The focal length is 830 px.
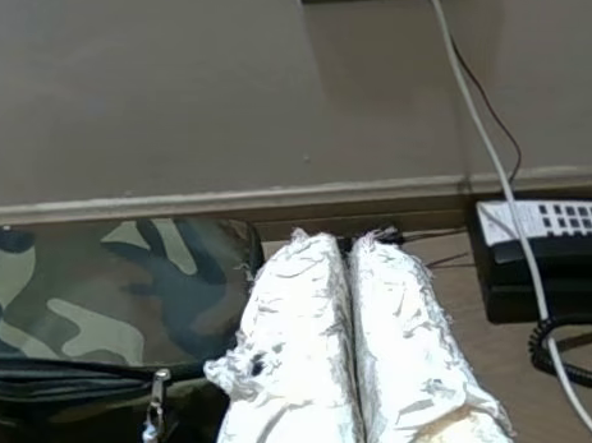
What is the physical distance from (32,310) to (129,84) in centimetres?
28.1

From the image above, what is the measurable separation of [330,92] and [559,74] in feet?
0.80

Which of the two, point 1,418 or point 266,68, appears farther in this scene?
point 266,68

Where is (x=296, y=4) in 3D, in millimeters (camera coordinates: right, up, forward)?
(-1, 211, 844)

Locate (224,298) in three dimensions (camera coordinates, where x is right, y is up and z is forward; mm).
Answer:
(-65, -71, 750)

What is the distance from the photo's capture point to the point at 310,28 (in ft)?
2.83

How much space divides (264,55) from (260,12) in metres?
0.05

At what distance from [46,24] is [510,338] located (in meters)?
0.59

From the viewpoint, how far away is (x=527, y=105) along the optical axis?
0.94 meters

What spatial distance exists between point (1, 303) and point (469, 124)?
53.5cm

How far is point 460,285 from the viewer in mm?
970

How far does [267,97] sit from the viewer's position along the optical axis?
91.4 centimetres

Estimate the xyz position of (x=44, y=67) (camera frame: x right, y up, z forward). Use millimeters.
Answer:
(-265, 160, 883)

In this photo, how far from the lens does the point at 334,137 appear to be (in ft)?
3.13

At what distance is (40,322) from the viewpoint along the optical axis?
2.415 feet

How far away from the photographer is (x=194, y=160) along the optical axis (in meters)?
0.97

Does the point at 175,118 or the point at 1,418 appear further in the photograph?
the point at 175,118

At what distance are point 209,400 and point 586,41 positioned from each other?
0.54 m

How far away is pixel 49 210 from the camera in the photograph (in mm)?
1015

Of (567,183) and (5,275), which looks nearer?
(5,275)

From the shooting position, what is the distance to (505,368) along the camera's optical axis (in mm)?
879
